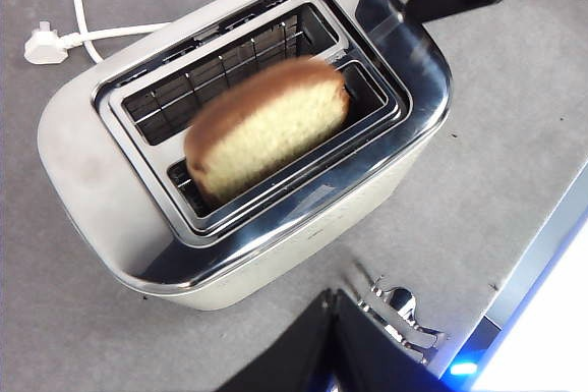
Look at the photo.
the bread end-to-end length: 0.105 m
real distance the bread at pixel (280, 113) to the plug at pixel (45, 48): 0.338 m
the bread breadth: 0.053 m
